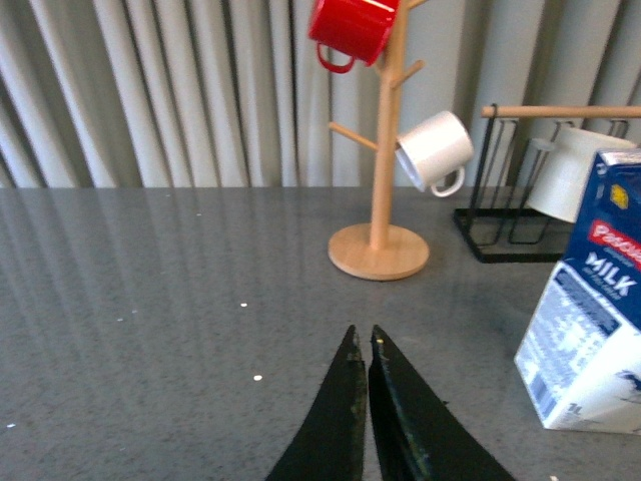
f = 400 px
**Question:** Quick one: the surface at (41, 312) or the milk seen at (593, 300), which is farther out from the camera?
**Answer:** The surface at (41, 312) lies farther out.

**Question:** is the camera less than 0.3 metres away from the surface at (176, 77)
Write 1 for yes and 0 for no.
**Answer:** 0

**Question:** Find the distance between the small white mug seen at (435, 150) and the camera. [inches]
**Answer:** That's 16.8 inches.

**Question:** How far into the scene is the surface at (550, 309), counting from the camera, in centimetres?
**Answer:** 30.7 centimetres, roughly.

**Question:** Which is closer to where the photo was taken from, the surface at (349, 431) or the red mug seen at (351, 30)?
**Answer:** That would be the surface at (349, 431).

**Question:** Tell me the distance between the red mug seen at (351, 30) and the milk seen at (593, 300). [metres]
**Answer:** Somewhere around 0.291 metres.

